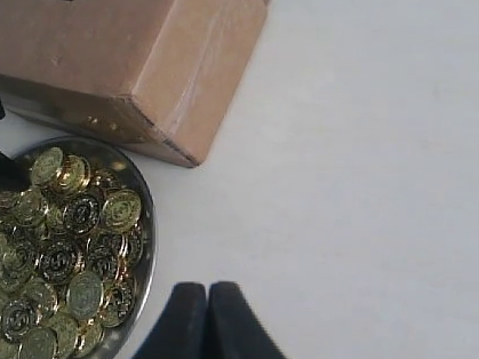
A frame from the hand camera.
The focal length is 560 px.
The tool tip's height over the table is 9.2 in.
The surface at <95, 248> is 0.7 in above the table.
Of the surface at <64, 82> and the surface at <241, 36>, the surface at <64, 82> is higher.
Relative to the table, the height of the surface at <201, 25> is 3.1 in.
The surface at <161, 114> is 3.0 in above the table.
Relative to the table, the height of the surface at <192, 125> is 1.5 in.
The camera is 13.6 in above the table.
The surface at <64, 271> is 0.7 in above the table.
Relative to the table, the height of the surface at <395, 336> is 0.0 in.
